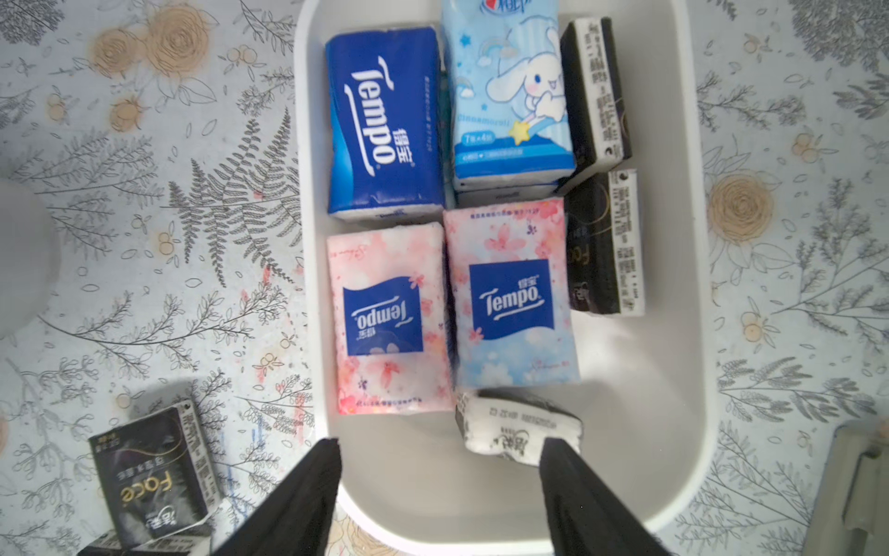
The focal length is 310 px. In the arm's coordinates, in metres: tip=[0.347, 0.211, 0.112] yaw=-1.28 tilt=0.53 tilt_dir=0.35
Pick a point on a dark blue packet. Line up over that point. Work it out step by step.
Dark blue packet: at (385, 125)
Spot straight below the gripper: (444, 415)
Error right in the picture ~ -0.026 m
Error up in the picture ~ 0.112 m
Picture right, in the arm's axes = (cos(yaw), sin(yaw)) = (cos(-1.28), sin(-1.28)) = (0.287, -0.958)
Picture up, in the arm's axes = (-sin(yaw), cos(yaw)) = (0.958, 0.287)
Move = error right * picture right + error up * picture up = -0.026 * (0.287, -0.958) + 0.112 * (0.958, 0.287) = (0.100, 0.057) m
Target = tip + move = (0.347, 0.211) + (0.100, 0.057) = (0.447, 0.268) m
Length of the move = sqrt(0.100**2 + 0.057**2) = 0.115 m
Lined up before moving (within 0.02 m)? 0.115 >= 0.02, so no
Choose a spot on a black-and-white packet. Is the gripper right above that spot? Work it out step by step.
Black-and-white packet: at (520, 426)
Spot straight below the gripper: (444, 415)
Error right in the picture ~ 0.030 m
Error up in the picture ~ -0.003 m
Picture right, in the arm's axes = (cos(yaw), sin(yaw)) = (cos(-1.28), sin(-1.28)) = (0.287, -0.958)
Picture up, in the arm's axes = (-sin(yaw), cos(yaw)) = (0.958, 0.287)
Move = error right * picture right + error up * picture up = 0.030 * (0.287, -0.958) + (-0.003) * (0.958, 0.287) = (0.006, -0.030) m
Target = tip + move = (0.347, 0.211) + (0.006, -0.030) = (0.353, 0.181) m
Length of the move = sqrt(0.006**2 + (-0.030)**2) = 0.031 m
Lined up (within 0.02 m)? 0.031 >= 0.02, so no
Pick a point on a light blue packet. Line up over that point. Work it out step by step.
Light blue packet: at (510, 96)
Spot straight below the gripper: (444, 415)
Error right in the picture ~ 0.026 m
Error up in the picture ~ 0.123 m
Picture right, in the arm's axes = (cos(yaw), sin(yaw)) = (cos(-1.28), sin(-1.28)) = (0.287, -0.958)
Picture up, in the arm's axes = (-sin(yaw), cos(yaw)) = (0.958, 0.287)
Move = error right * picture right + error up * picture up = 0.026 * (0.287, -0.958) + 0.123 * (0.958, 0.287) = (0.125, 0.010) m
Target = tip + move = (0.347, 0.211) + (0.125, 0.010) = (0.472, 0.221) m
Length of the move = sqrt(0.125**2 + 0.010**2) = 0.125 m
Lined up before moving (within 0.02 m)? 0.125 >= 0.02, so no
